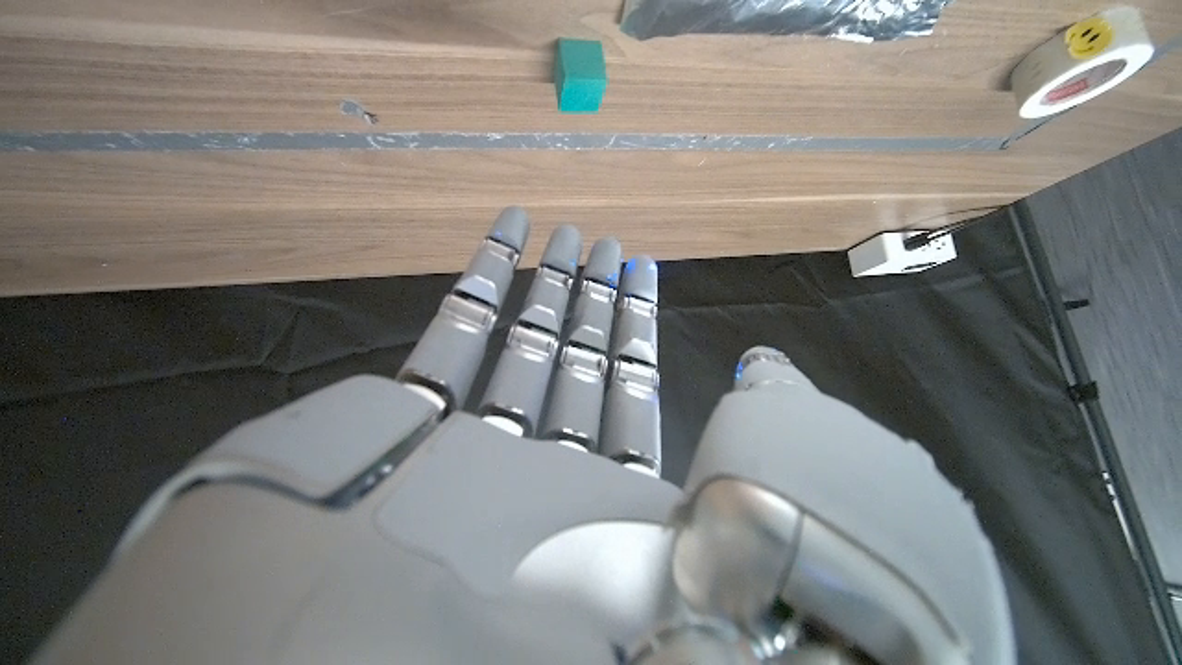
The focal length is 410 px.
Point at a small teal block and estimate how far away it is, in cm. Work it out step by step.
Pixel: (580, 67)
Endpoints: (554, 75), (604, 75)
Apparent size = 604 − 554 = 50 px
Physical size ≈ 2.9 cm
Distance from the camera = focal length × physical size / apparent size = 410 × 2.9 / 50 = 23.8 cm
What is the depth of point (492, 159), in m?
0.33
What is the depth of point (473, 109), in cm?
28.2
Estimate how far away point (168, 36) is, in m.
0.21
